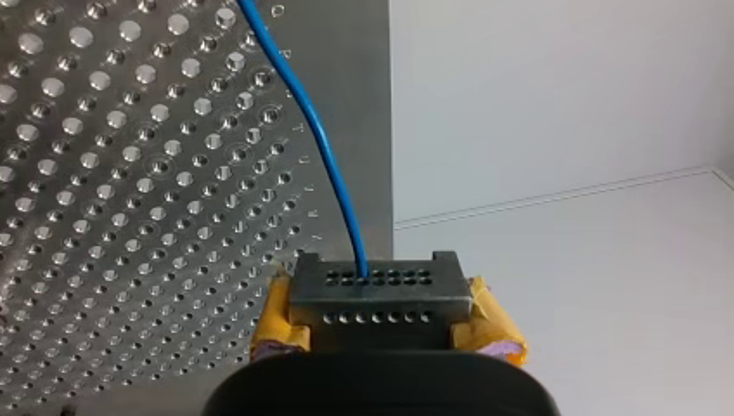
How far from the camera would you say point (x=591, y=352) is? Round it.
The depth is 98 cm.
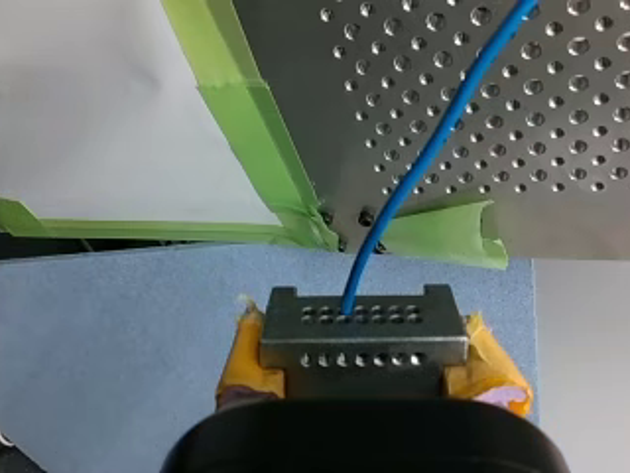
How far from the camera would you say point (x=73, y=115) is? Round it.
The depth is 41 cm.
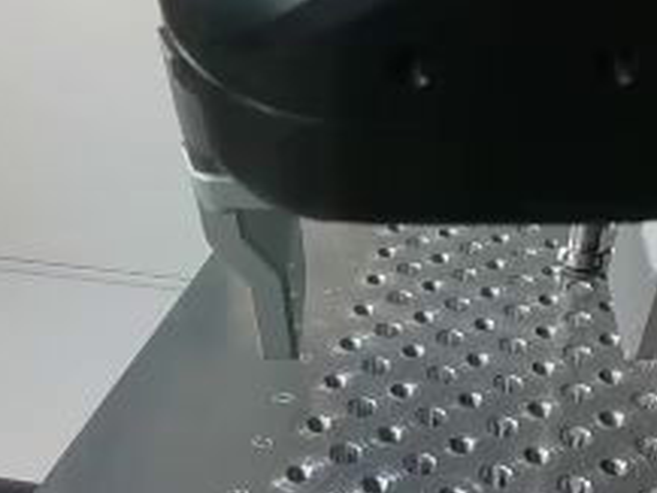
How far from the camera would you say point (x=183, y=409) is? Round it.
The depth is 26 cm.
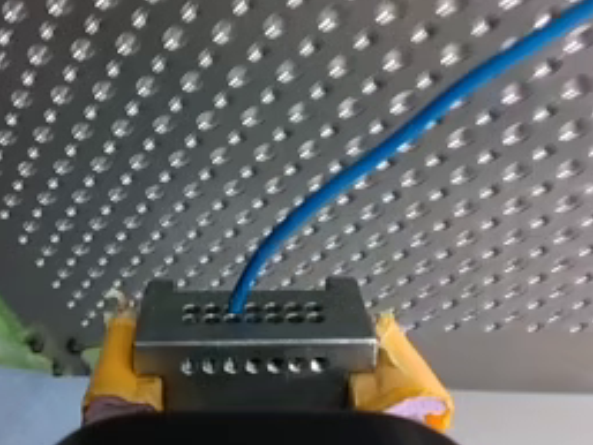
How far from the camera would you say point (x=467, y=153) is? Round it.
The depth is 29 cm.
